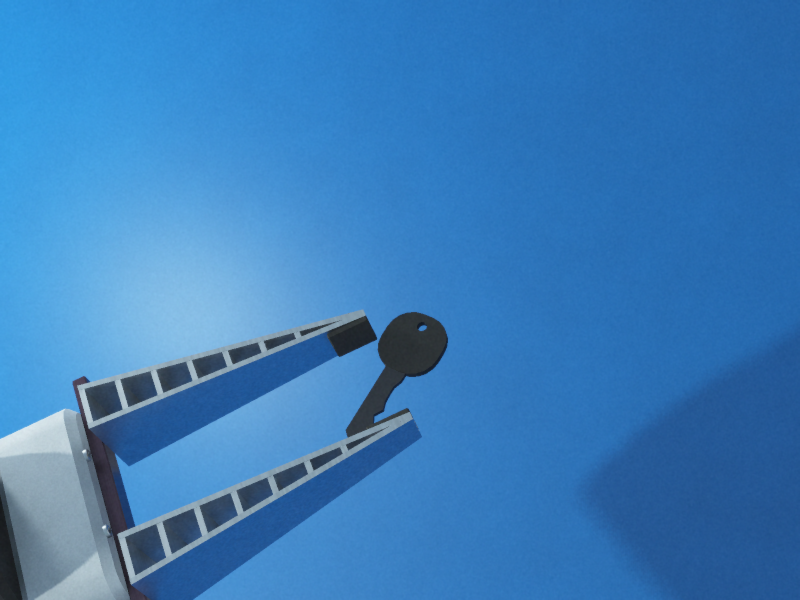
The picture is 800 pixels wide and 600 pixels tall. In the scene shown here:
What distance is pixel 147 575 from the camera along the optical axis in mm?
428

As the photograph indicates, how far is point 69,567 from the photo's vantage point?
0.439 meters

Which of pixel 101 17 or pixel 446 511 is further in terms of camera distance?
pixel 101 17

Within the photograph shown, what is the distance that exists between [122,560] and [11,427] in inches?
19.09

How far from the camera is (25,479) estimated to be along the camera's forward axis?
0.462m

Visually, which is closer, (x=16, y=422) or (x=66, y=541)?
(x=66, y=541)

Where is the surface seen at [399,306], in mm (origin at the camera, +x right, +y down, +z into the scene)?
(0, 4, 818)

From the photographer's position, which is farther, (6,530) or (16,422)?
(16,422)

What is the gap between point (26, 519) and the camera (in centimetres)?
45.3

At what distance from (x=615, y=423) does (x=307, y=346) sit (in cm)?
31.5

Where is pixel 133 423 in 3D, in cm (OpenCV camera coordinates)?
(-10.4, 4.8, 47.3)

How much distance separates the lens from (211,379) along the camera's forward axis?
0.469 m

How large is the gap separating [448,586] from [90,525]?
33.8cm

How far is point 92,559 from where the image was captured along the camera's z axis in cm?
43.9

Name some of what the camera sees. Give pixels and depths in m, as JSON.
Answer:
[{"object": "key", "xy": [401, 361], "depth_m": 0.468}]

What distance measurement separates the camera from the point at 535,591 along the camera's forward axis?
719 mm

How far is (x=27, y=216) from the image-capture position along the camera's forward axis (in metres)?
0.964

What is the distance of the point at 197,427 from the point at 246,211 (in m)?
0.416
